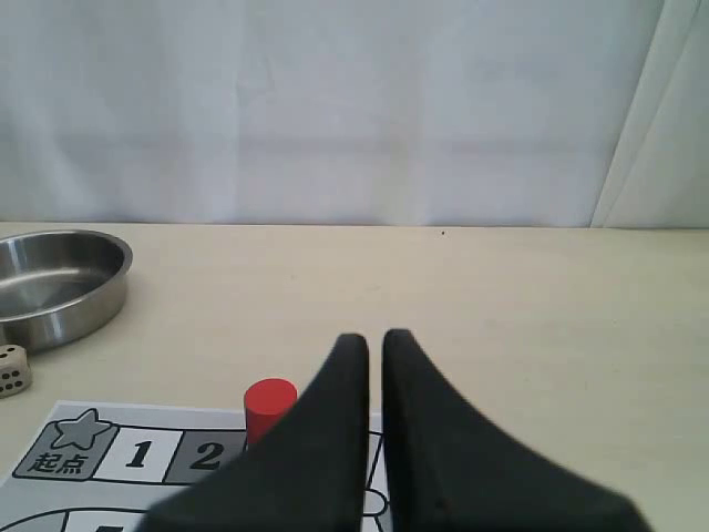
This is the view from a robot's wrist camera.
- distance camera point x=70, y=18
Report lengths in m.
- 0.610 metres
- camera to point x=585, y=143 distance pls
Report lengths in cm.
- 68.8 centimetres
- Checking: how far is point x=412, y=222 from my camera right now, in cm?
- 73.8 centimetres
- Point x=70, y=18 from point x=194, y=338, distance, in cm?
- 39.3 centimetres
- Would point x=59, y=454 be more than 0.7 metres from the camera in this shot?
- nope
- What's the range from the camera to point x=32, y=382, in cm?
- 43.9 centimetres
